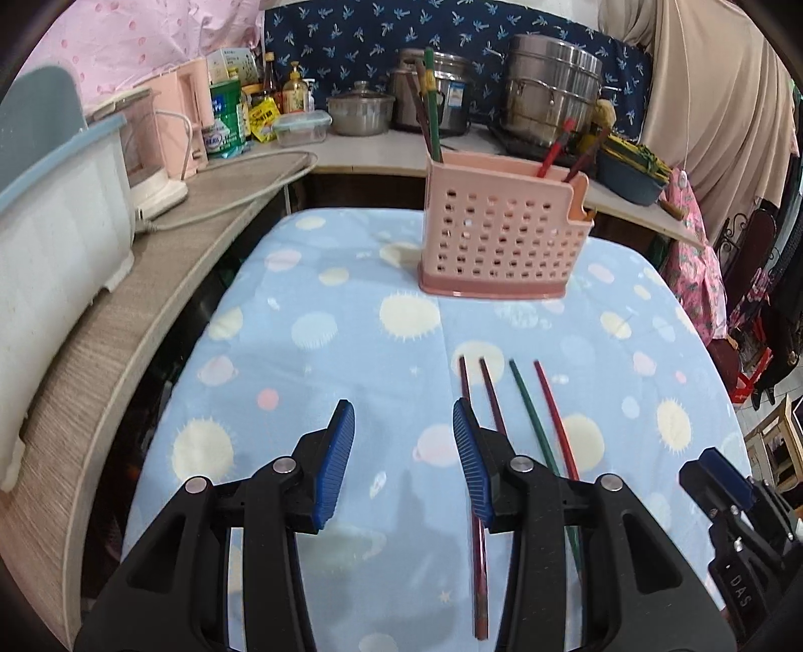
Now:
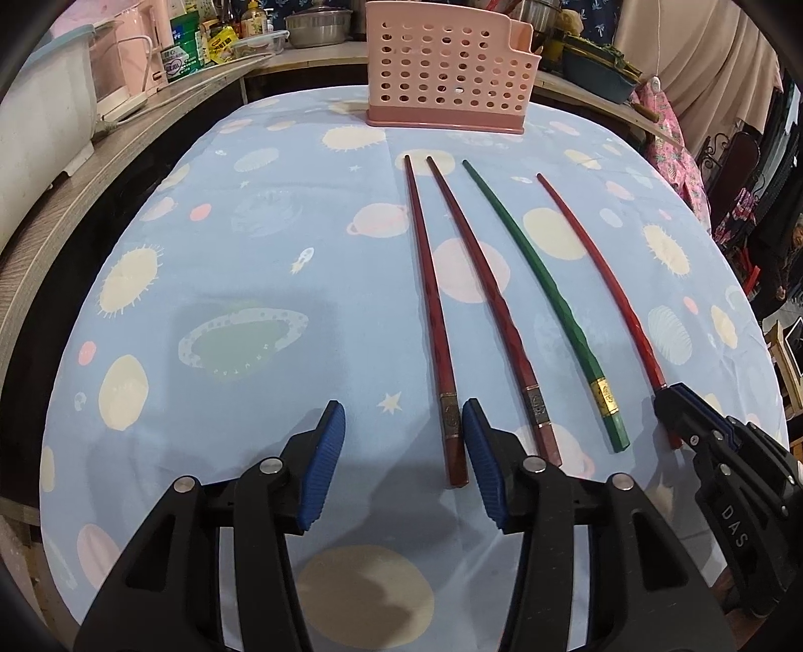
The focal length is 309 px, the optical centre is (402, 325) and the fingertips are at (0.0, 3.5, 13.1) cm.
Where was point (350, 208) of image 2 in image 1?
[414, 430]
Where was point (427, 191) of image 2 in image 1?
[479, 406]
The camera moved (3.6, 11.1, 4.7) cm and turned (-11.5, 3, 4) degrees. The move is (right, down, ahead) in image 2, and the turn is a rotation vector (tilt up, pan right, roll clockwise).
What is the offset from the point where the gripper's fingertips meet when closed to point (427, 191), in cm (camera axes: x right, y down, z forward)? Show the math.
Match in image 1: (479, 406)
Lens distortion: too large to triangulate
Depth ~ 21.0 cm
Right of the camera ~ 1.8 cm
Down from the camera ~ -9.8 cm
Offset = (right, down, depth) - fingertips = (1.8, -9.8, 21.0) - (0.0, 3.5, 13.1) = (1.8, -13.3, 7.9) cm
Between the fingers? no
